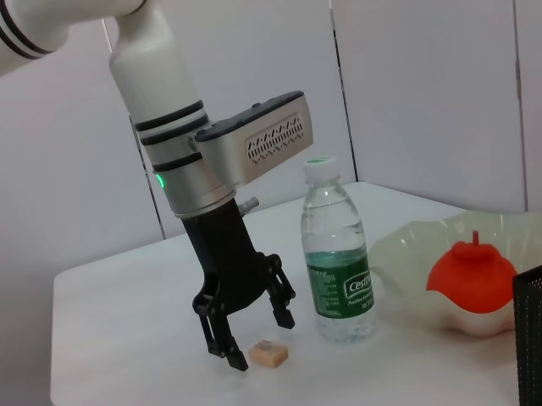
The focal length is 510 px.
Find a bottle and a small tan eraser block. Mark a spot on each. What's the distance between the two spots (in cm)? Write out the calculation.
Bottle: at (332, 227), depth ≈ 46.7 cm
Small tan eraser block: at (269, 354), depth ≈ 47.8 cm
Offset in the image plane ≈ 13.2 cm
Depth offset = 47.8 - 46.7 = 1.1 cm
Total distance = sqrt(offset in the image plane^2 + depth offset^2) = sqrt(13.2^2 + 1.1^2) = 13.2 cm
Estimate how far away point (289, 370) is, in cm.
47.1
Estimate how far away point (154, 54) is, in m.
0.377
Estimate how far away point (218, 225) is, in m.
0.420
